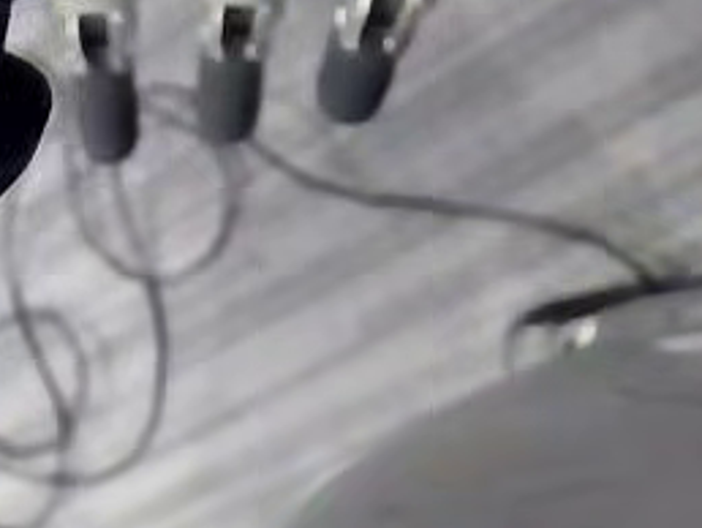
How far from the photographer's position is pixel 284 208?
2.111ft

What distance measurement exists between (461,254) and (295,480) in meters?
0.207

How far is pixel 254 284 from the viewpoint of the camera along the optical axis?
64.0 centimetres

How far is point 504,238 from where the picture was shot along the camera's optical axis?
0.610 metres

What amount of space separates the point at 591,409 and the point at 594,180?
16.96 inches

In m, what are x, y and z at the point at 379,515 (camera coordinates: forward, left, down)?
(0.158, -0.005, 0.048)

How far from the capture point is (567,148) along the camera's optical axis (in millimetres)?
612

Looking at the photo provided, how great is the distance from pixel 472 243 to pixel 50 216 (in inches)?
14.12

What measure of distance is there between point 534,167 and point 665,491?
479 mm

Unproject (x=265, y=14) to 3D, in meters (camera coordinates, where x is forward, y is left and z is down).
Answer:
(0.184, 0.019, -0.056)

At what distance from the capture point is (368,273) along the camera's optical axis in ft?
2.048

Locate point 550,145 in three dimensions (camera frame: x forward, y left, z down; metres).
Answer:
(0.615, -0.141, -0.085)

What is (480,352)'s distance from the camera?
601 millimetres

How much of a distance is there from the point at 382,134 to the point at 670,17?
0.691ft

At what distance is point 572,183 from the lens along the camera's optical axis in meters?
0.610

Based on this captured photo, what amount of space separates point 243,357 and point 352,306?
94mm

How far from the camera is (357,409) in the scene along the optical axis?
24.01 inches

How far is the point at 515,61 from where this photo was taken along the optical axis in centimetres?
62.6
